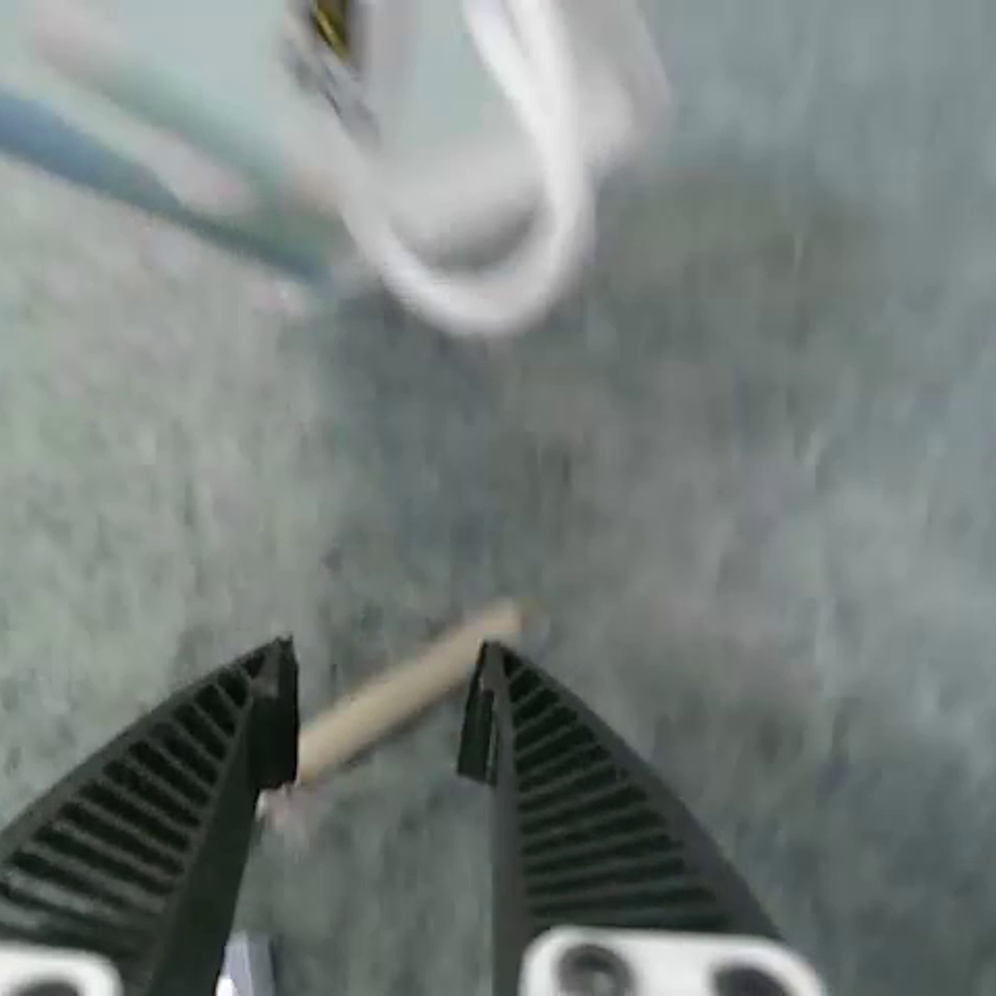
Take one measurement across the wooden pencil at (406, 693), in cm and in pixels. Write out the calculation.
Real size: about 1.4 cm
Opposite edges: (388, 666), (420, 714)
Size in the image = sqrt((420 - 388)^2 + (714 - 666)^2) = 58 px
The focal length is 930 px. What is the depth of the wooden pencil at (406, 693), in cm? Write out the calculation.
Distance from the camera = focal length * real size / size in the image = 930 * 1.4 / 58 = 22.4 cm
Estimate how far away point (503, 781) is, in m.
0.10
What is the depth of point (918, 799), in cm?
19.1
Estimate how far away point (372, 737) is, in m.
0.22
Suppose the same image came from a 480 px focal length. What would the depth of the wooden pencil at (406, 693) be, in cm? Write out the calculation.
Distance from the camera = focal length * real size / size in the image = 480 * 1.4 / 58 = 11.6 cm
